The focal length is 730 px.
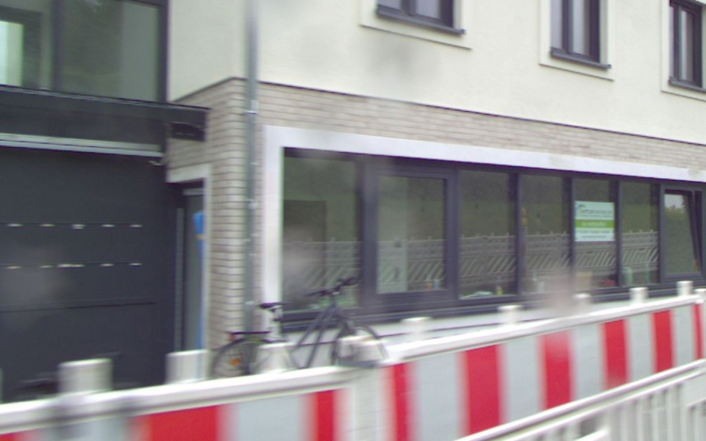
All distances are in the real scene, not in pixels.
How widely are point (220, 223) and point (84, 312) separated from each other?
1.79 m

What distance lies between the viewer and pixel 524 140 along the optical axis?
829cm

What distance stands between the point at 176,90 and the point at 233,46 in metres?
1.46

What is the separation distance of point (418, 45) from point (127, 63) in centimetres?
292

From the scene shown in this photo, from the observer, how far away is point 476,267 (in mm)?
14697

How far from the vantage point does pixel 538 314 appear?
8339 mm

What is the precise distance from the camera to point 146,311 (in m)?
7.81

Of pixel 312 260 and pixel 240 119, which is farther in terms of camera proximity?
pixel 312 260

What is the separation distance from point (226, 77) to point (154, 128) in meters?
1.49

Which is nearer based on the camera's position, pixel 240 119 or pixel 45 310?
pixel 240 119

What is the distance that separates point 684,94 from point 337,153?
586 cm

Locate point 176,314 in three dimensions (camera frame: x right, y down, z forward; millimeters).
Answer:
(-1772, 934, 7969)

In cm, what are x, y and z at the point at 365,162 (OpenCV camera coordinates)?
(15, -56, 732)

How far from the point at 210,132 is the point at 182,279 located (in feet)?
5.79

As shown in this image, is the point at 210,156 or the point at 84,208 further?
the point at 84,208

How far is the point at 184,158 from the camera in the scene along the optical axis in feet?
24.8

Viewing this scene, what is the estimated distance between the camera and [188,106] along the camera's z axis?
22.4ft

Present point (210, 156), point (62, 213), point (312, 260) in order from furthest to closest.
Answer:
1. point (312, 260)
2. point (62, 213)
3. point (210, 156)

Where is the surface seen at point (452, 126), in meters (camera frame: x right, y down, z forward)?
(1.07, -0.97, 7.71)

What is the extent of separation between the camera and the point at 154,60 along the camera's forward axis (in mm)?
8219

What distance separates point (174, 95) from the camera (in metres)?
7.84

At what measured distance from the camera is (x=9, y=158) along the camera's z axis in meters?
7.19

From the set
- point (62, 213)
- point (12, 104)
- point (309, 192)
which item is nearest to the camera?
point (12, 104)
